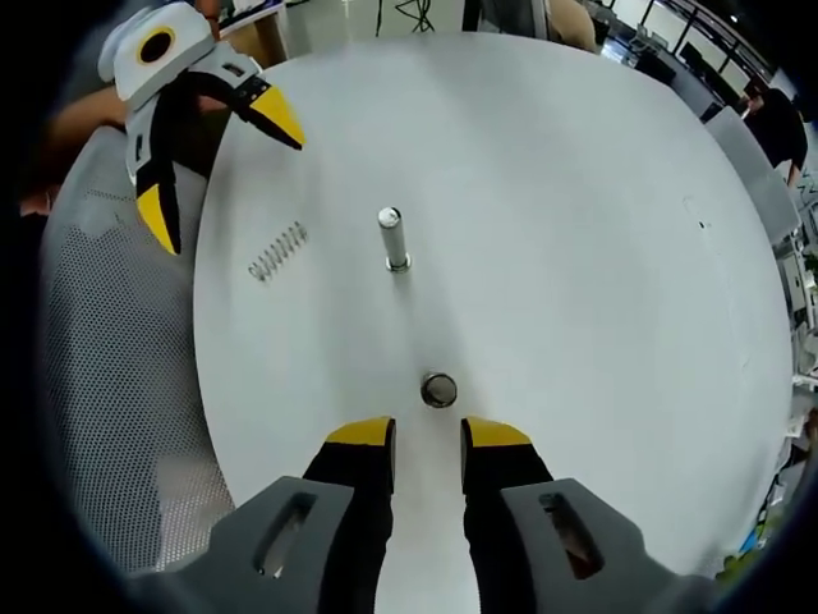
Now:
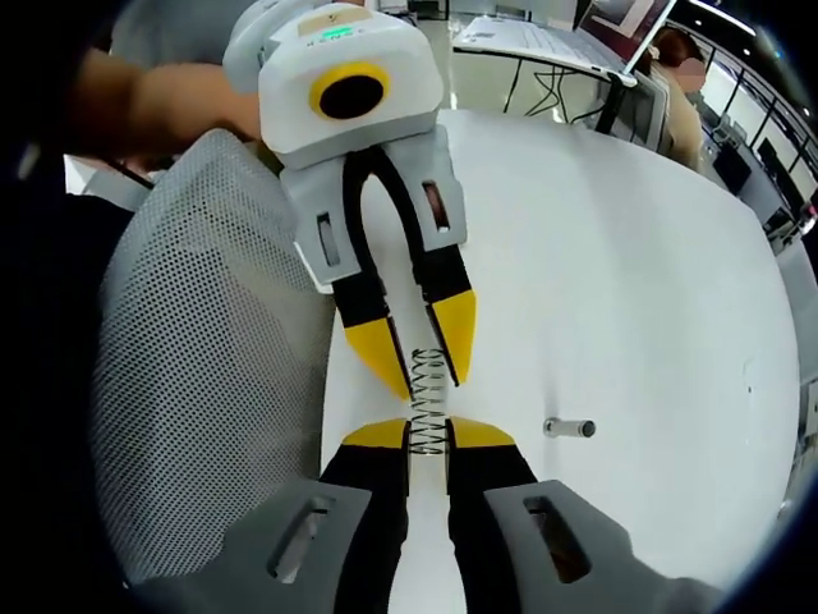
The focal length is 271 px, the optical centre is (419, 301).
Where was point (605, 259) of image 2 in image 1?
[445, 109]
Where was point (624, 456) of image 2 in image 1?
[525, 286]
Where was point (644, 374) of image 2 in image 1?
[522, 193]
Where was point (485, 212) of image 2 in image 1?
[315, 113]
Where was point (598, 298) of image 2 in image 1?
[437, 137]
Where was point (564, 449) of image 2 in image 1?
[422, 285]
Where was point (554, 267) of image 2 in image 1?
[381, 127]
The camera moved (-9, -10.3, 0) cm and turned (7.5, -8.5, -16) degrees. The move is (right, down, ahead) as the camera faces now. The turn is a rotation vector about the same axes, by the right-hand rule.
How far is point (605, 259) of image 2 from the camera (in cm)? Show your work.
Match in image 1: (445, 109)
Lens distortion: too large to triangulate
Depth ≈ 24.3 cm
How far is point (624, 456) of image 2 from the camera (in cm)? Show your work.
Match in image 1: (525, 286)
Lens distortion: too large to triangulate
Depth ≈ 16.1 cm
